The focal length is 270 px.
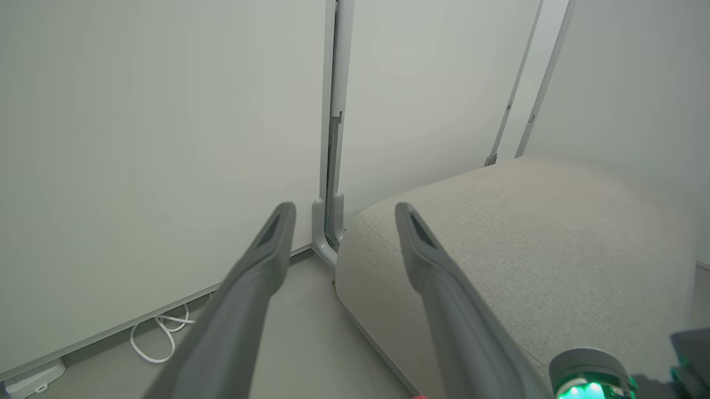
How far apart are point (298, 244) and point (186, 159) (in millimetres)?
407

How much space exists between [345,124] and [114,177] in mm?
530

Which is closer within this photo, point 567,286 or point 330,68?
point 567,286

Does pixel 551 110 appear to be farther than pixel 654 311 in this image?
Yes

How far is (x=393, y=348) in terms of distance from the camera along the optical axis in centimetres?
51.1

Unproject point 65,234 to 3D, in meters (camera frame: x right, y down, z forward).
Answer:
(-0.515, 0.077, 0.454)

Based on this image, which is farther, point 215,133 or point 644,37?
point 644,37

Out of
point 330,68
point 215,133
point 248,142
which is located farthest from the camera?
point 330,68

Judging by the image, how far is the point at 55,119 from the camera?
0.391 meters

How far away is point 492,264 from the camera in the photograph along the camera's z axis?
0.439 m

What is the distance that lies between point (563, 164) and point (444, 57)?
56.9 cm

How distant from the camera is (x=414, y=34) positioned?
0.770 m

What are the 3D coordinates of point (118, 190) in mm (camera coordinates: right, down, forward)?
(-436, -2, 483)

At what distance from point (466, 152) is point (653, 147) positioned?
0.651m

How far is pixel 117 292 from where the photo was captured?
21.64 inches

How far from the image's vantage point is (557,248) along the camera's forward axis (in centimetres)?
47.4

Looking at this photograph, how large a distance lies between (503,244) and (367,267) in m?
0.253

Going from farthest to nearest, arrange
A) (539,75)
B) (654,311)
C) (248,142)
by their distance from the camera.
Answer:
(539,75)
(248,142)
(654,311)

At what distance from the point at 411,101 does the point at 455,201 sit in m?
0.427

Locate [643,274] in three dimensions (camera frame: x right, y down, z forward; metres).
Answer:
(0.498, 0.143, 0.441)

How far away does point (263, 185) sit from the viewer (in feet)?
2.226

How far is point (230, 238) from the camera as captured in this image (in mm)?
678

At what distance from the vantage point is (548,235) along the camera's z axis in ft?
1.656
